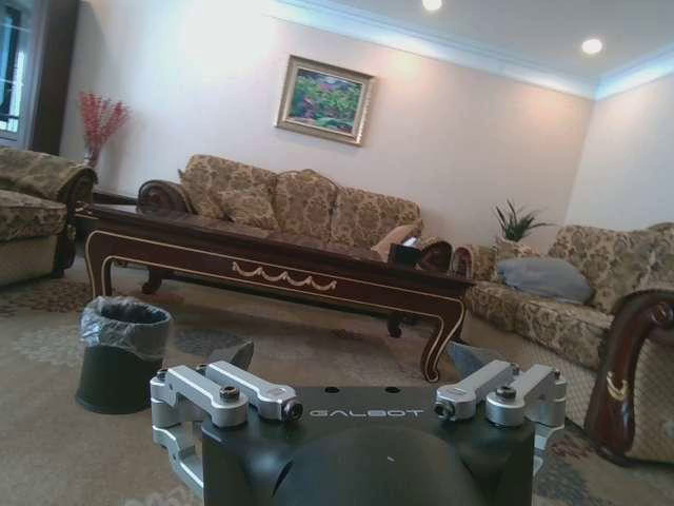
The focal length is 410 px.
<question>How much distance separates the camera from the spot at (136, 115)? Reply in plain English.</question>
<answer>The distance from the camera to the spot at (136, 115) comes out to 12 ft.</answer>
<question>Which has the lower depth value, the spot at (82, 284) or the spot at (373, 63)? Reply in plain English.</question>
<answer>Depth-wise, of the spot at (82, 284) and the spot at (373, 63), the nearer is the spot at (82, 284).</answer>
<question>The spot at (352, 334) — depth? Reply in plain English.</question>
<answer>The estimated depth of the spot at (352, 334) from the camera is 8 ft.</answer>
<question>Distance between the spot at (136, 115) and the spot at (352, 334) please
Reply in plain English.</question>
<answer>The 3D distance between the spot at (136, 115) and the spot at (352, 334) comes to 9 ft.</answer>
